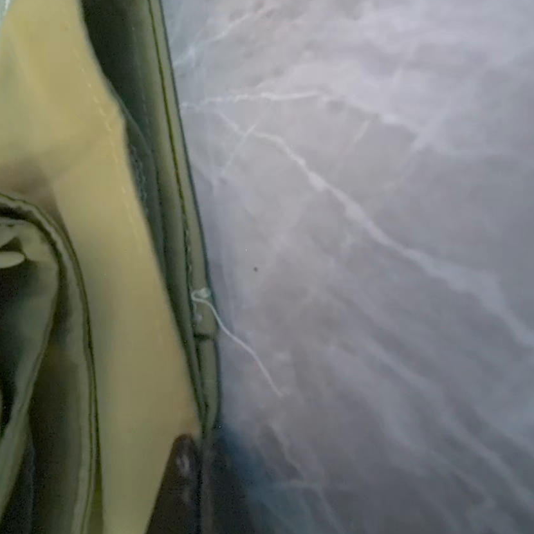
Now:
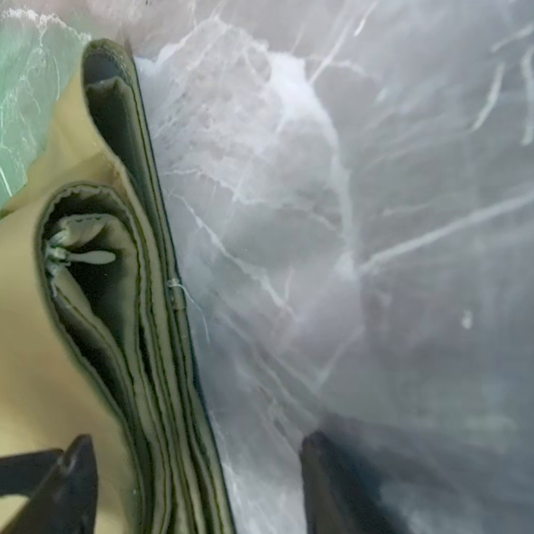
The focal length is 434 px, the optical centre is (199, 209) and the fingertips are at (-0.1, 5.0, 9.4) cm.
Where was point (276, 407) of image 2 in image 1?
[492, 514]
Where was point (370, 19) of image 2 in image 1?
out of view
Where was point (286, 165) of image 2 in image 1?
out of view
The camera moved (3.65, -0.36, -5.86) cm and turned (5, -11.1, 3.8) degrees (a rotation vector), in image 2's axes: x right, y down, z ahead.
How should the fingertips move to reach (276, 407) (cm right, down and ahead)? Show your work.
In image 1: (492, 514)
Lens distortion: small
Without the rotation = (492, 514) rotated by (-5, 11.1, -3.8) degrees = (695, 612)
Parallax in x = 695 - 276 = 419 px
Pixels from centre = 695 - 199 = 496 px
Depth = (focal length * move right - pixels from centre * move ahead) / parallax = (434 * 3.65 - 496 * (-5.86)) / 419 = (1584.1 - (-2906.56)) / 419 = 4490.66 / 419 = 10.7 cm
Right of the camera ≈ 1.9 cm
Down from the camera ≈ 4.6 cm
Offset = (right, down, depth) - fingertips = (1.9, 4.6, 10.7) - (-0.1, 5.0, 9.4) = (2.0, -0.4, 1.3) cm
Between the fingers? maybe
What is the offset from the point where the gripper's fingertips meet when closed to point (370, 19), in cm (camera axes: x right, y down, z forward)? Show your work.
In image 1: out of view, so can't triangulate
Depth by eye ≈ 8.5 cm
Right of the camera ≈ 3.4 cm
Down from the camera ≈ -3.5 cm
Offset = (right, down, depth) - fingertips = (3.4, -3.5, 8.5) - (-0.1, 5.0, 9.4) = (3.5, -8.5, -0.9) cm
Between the fingers? no
